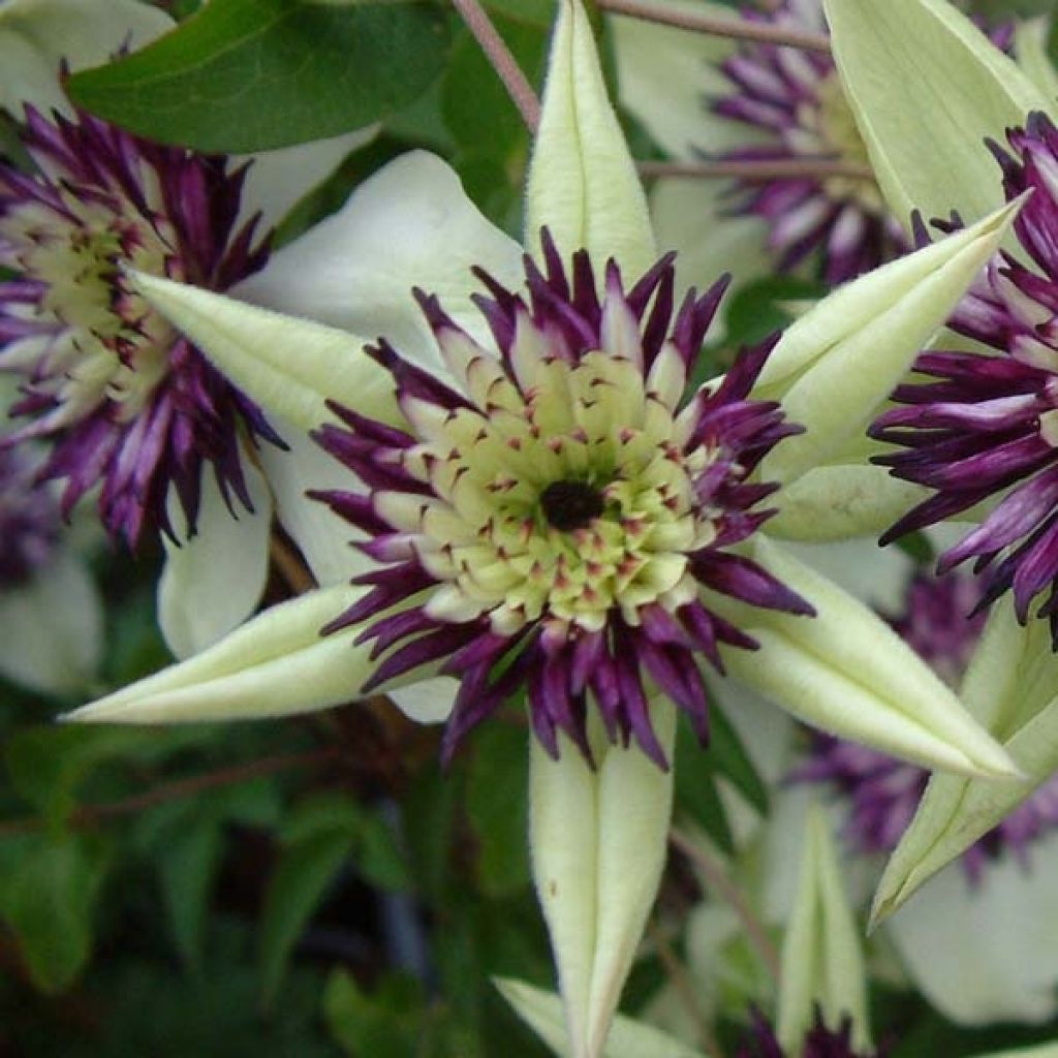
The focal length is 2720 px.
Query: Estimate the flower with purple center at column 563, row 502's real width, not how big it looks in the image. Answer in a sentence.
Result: I'd say 3.9 centimetres.
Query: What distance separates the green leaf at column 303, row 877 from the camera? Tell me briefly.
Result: 32.6 centimetres, roughly.
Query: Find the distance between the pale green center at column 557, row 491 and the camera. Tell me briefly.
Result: Looks like 21.2 centimetres.
